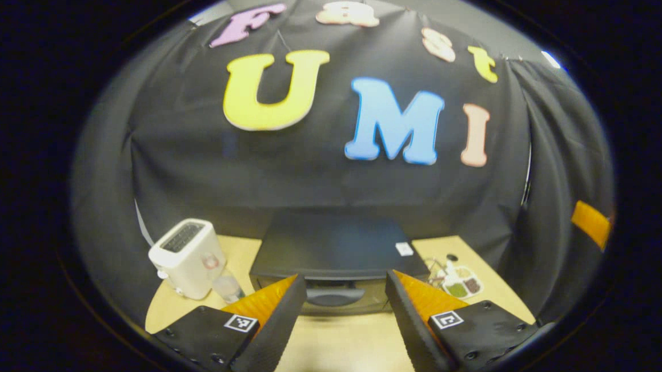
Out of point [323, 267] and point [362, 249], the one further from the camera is point [362, 249].
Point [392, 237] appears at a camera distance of fifteen inches.
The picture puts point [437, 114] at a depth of twenty-three inches.
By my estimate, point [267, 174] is twenty-four inches from the camera.
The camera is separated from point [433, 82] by twenty-one inches.
